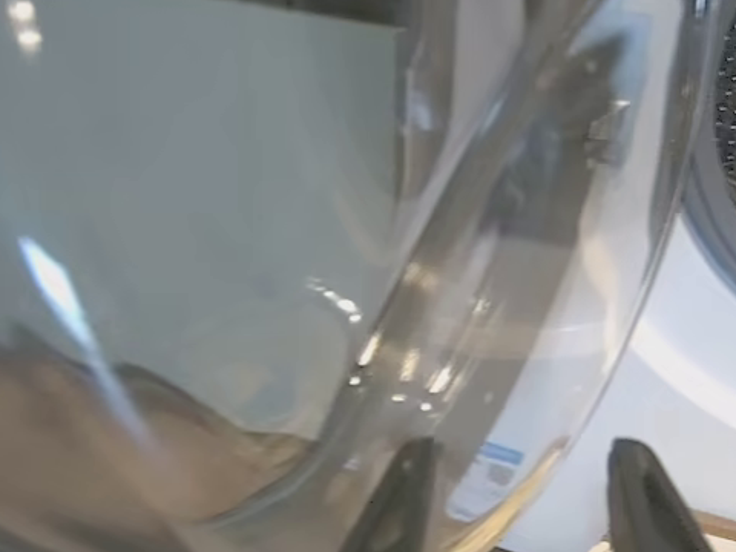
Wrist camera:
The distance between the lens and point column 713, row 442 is 19.7 inches.
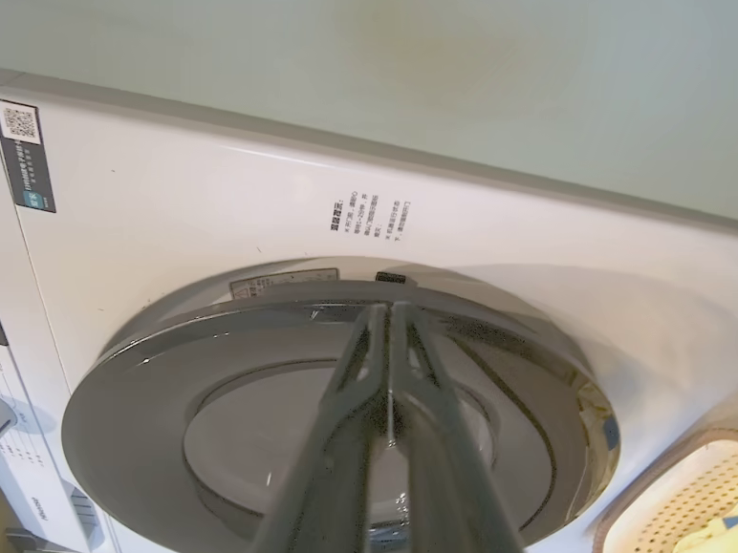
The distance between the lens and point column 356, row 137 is 10.1 inches.
